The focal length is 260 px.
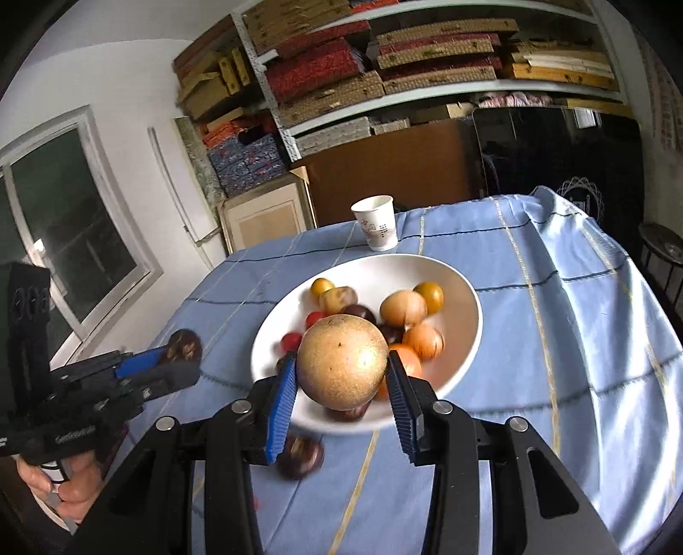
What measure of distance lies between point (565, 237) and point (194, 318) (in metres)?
0.705

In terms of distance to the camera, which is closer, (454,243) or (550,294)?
(550,294)

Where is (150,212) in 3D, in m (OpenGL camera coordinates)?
(-1.084, 0.441, -1.134)

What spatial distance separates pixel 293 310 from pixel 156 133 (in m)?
1.583

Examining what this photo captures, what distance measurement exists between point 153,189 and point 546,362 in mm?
1715

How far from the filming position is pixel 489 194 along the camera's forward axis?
99.0 cm

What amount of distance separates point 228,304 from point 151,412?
26.2 cm

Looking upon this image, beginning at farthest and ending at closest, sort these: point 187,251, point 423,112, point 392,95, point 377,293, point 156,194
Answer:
1. point 187,251
2. point 156,194
3. point 423,112
4. point 392,95
5. point 377,293

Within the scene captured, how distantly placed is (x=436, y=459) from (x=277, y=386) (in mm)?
62

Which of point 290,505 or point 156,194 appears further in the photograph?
point 156,194

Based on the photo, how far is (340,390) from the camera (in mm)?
103

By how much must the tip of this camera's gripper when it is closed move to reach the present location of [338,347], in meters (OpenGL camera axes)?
(-0.003, 0.013, 0.022)

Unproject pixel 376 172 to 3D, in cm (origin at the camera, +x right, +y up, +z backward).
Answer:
(15.6, 57.3, -117.4)

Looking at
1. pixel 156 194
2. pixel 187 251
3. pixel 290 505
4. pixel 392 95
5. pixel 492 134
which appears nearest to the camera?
pixel 290 505

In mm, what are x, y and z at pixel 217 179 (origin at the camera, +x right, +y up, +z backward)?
(-860, 756, -1520)

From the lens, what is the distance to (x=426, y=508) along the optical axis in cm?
13.7

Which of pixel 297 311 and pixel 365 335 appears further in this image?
pixel 297 311

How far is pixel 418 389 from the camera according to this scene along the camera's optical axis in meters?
0.094

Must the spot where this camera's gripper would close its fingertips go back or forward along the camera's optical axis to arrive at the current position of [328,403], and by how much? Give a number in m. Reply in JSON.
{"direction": "back", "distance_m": 0.023}

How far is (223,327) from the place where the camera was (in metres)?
0.429

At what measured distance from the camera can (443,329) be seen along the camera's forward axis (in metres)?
0.266

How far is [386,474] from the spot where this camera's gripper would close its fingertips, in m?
0.124

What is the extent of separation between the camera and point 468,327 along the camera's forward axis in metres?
0.232

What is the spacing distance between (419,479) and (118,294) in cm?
154.3

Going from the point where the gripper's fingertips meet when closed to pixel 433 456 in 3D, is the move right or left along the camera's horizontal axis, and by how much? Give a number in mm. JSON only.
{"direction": "right", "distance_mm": 26}

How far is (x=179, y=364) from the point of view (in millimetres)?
134

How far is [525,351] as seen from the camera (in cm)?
21.1
